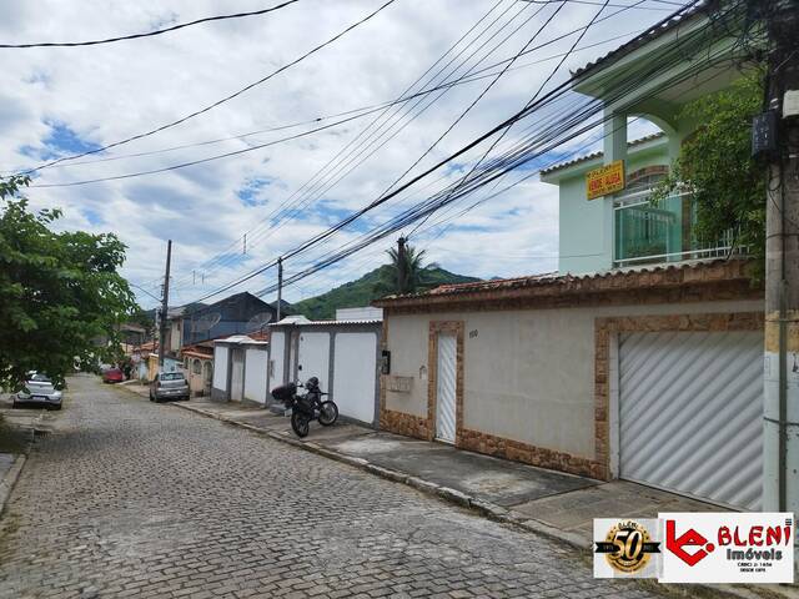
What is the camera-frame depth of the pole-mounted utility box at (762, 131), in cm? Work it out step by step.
Edge pixels: (762, 111), (760, 157)
Physical size parallel to the image plane ≈ 36.1 cm
Size in the image = √((762 − 760)² + (157 − 111)²) = 46 px
Focal length ≈ 580 px
Depth = focal length × physical size ÷ size in the image = 580 × 36.1 ÷ 46 = 455.2 cm
